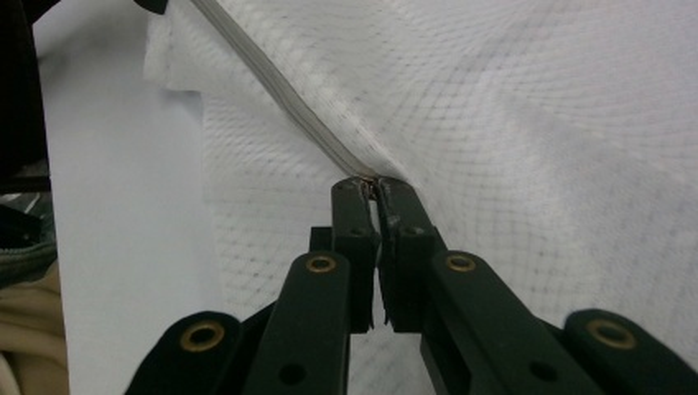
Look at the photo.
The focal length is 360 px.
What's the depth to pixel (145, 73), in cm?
22.1
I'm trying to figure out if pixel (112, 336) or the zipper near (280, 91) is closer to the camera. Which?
zipper near (280, 91)
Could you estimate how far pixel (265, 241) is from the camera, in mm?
162
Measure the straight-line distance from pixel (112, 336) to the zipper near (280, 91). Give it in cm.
14.2
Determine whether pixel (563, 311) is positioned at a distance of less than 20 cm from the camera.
Yep
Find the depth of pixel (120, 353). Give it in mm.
163
